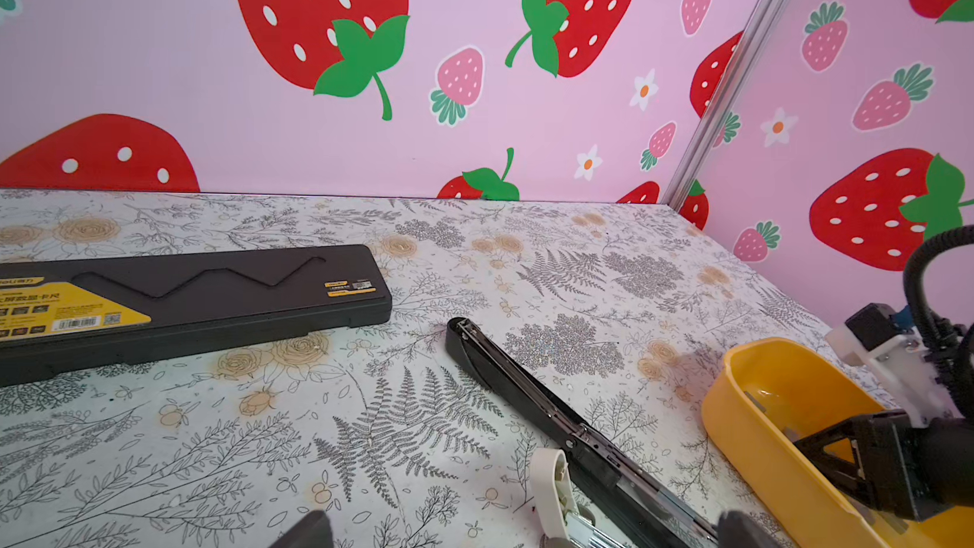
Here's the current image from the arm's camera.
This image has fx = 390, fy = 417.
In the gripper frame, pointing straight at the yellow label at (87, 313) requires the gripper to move down.
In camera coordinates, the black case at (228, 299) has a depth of 0.303 metres.
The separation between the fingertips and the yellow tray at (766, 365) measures 0.425 metres.
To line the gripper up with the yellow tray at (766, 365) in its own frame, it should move 0.264 metres right and 0.160 metres down.
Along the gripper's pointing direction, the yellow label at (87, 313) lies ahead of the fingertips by 0.173 metres.
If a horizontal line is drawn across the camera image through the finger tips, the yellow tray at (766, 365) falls above it.
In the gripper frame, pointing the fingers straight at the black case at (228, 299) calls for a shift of 0.227 metres left and 0.044 metres down.
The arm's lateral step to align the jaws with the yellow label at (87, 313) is 0.288 metres left.
